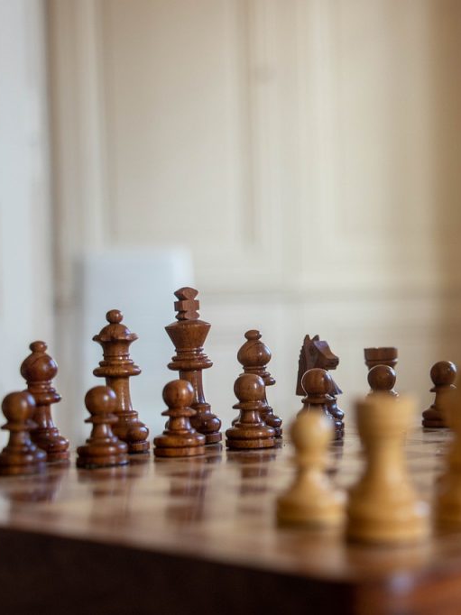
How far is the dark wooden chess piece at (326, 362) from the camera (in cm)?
120.8
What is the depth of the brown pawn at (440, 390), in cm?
119.0
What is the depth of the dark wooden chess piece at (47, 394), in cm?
111.8
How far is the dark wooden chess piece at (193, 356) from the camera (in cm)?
117.6
